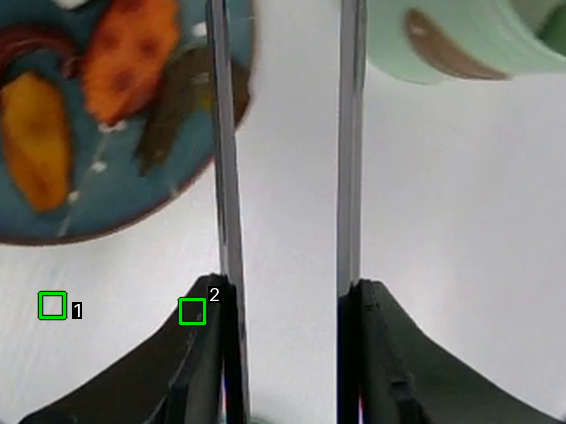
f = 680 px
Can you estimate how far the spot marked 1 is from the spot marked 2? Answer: approx. 0.272 metres
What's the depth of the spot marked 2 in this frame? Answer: approx. 0.121 metres
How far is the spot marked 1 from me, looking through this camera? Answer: approx. 0.368 metres
